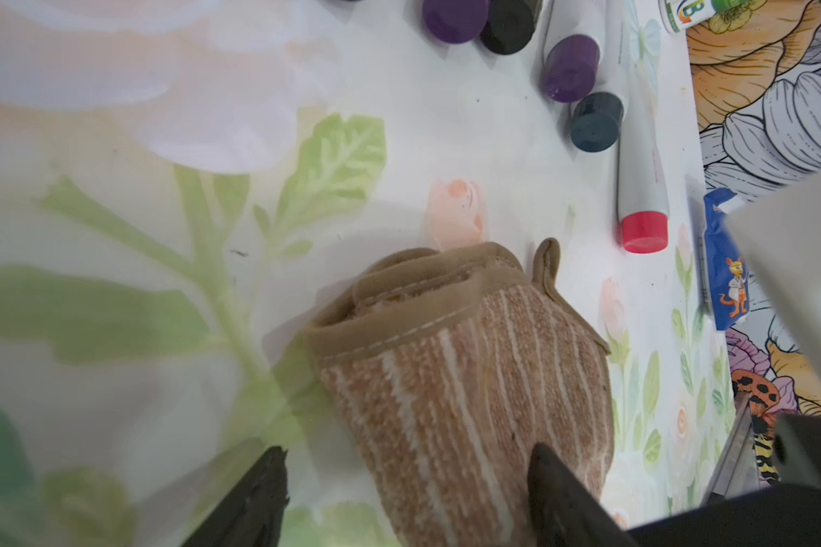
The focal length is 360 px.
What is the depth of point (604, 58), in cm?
21.9
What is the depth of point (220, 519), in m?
0.070
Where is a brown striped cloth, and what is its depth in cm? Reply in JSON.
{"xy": [463, 371], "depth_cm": 9.3}
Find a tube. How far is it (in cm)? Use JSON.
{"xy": [575, 39], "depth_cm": 19.3}
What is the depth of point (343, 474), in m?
0.114
